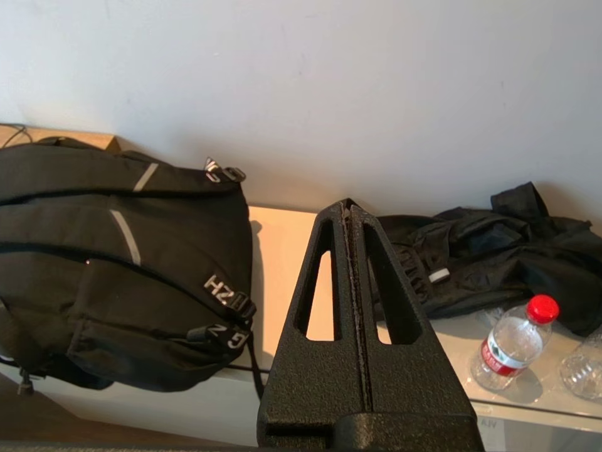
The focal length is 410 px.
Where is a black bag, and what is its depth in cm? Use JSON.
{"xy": [82, 243], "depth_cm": 46.7}
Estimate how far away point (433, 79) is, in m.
0.589
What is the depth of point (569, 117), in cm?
60.3
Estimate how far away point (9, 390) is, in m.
1.179
